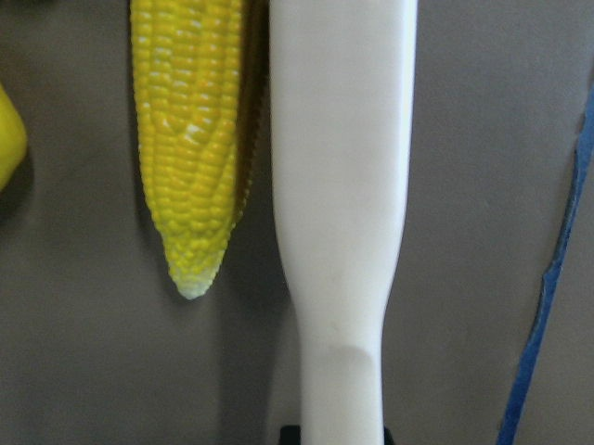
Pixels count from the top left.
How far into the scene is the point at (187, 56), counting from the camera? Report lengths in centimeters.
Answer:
Estimated at 14.0 cm.
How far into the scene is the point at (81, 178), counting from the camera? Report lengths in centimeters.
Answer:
Estimated at 18.9 cm.
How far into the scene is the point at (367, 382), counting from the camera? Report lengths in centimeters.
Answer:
Estimated at 12.5 cm.
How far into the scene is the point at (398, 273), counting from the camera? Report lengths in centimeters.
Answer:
Estimated at 21.5 cm.
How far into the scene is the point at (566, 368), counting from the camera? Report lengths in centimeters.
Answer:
Estimated at 23.8 cm.
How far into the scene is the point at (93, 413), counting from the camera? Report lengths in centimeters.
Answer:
Estimated at 21.3 cm.
